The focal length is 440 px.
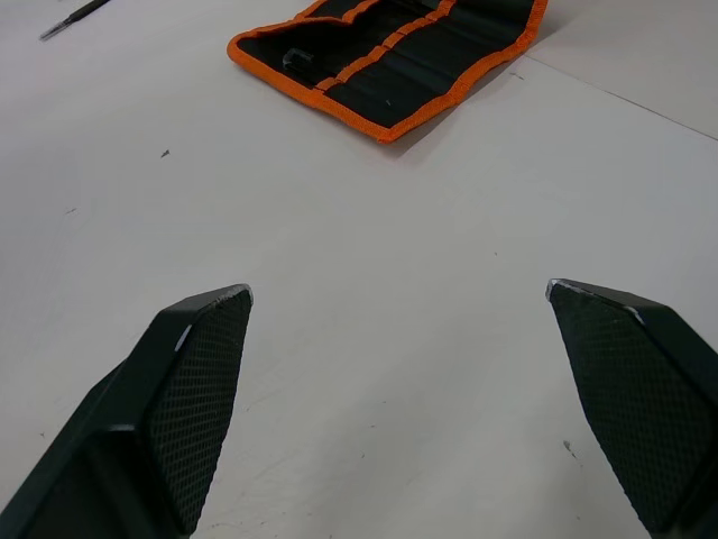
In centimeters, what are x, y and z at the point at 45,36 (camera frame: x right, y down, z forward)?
(-26.5, -19.0, 36.8)

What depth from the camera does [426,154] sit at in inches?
9.52

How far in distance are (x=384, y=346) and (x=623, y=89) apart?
21.5 cm

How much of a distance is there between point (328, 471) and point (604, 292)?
0.106 meters

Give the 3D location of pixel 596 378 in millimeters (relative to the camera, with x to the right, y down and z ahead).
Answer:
(45, 22, 83)

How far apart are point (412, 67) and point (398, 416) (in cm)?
22.2

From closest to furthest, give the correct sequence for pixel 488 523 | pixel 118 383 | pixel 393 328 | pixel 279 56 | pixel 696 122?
1. pixel 118 383
2. pixel 488 523
3. pixel 393 328
4. pixel 696 122
5. pixel 279 56

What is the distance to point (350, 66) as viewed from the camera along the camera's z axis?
28.8cm

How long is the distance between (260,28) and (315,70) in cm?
6.3

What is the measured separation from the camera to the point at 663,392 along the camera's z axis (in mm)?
65

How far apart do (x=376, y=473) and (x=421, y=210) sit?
0.124m

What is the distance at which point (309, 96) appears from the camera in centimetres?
27.0

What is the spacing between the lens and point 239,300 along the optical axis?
0.309ft

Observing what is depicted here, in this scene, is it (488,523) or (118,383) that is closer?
(118,383)

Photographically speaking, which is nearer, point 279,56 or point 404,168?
point 404,168

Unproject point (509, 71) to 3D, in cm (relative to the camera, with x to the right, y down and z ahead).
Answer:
(9.5, -12.1, 27.7)

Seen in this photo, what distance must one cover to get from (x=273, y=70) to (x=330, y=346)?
0.198 meters

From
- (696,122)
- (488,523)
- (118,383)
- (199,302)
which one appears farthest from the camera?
(696,122)

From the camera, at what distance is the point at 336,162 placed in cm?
24.6

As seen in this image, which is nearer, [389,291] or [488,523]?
[488,523]

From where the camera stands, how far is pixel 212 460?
7.7cm

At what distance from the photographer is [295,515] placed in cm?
14.0

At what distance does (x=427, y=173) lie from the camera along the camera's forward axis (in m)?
0.234
